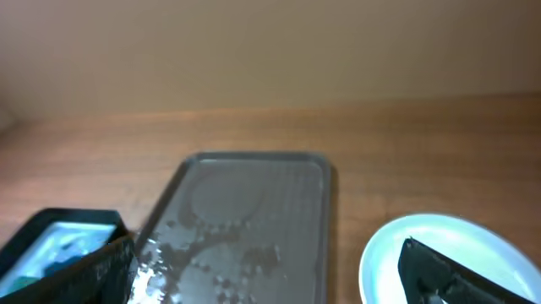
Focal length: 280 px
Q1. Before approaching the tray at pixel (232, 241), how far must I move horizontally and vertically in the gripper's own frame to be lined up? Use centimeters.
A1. 5.6 left / 22.4 down

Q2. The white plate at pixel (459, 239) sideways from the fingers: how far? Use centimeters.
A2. 24.2 right

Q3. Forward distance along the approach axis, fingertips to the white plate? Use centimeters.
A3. 19.7

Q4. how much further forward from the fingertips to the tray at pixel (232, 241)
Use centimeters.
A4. 24.6

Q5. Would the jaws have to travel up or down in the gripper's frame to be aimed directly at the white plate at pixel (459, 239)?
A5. down

